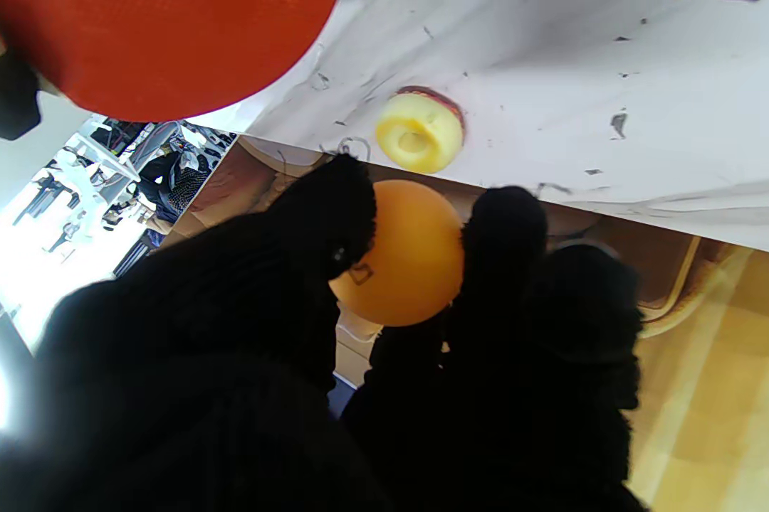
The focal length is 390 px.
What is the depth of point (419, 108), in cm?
33.5
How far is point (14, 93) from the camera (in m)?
0.159
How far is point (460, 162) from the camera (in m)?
0.413
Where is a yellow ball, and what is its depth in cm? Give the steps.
Pixel: (401, 285)
Edges: (378, 323), (437, 192)
Size in pixels = sqrt((437 - 378)**2 + (323 - 192)**2) = 144 px
Physical size ~ 4.3 cm
Distance = focal length * physical size / size in pixels = 390 * 4.3 / 144 = 11.6 cm
